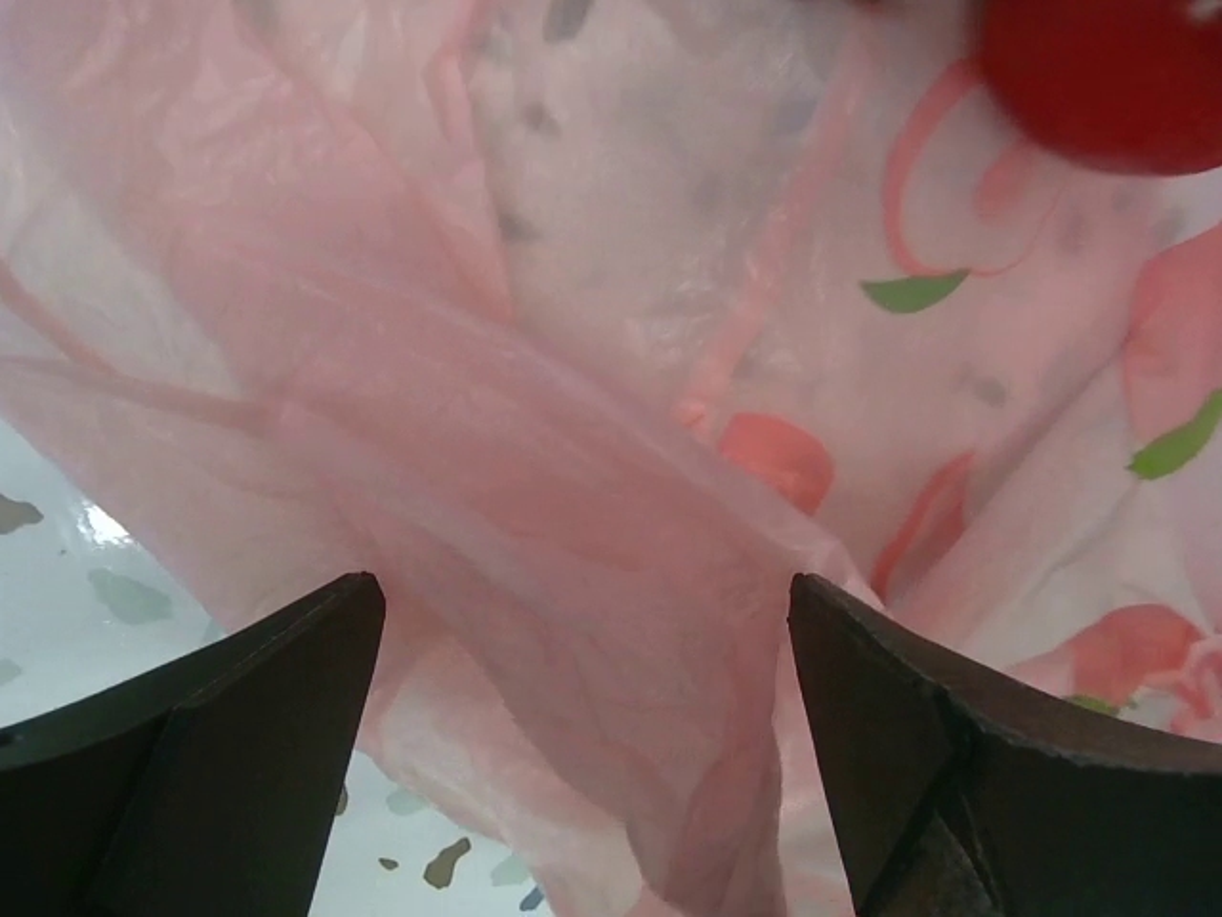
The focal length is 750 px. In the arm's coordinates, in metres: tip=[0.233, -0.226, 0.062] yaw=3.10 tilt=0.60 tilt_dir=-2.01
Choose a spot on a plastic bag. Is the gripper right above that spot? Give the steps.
Plastic bag: pixel (571, 537)
Going straight down, the gripper lands at: (545, 512)
Offset right in the picture ≈ 0.006 m
Offset up in the picture ≈ -0.007 m
Picture right, in the arm's axes = (cos(yaw), sin(yaw)) = (cos(3.10), sin(3.10)) = (-0.999, 0.042)
Picture up, in the arm's axes = (-sin(yaw), cos(yaw)) = (-0.042, -0.999)
Move = offset right × picture right + offset up × picture up = 0.006 × (-0.999, 0.042) + (-0.007) × (-0.042, -0.999) = (-0.006, 0.007) m
New position = tip + move = (0.233, -0.226) + (-0.006, 0.007) = (0.227, -0.219) m
Distance to move = √((-0.006)² + 0.007²) = 0.009 m
Lined up (within 0.02 m)? 0.009 < 0.02, so yes
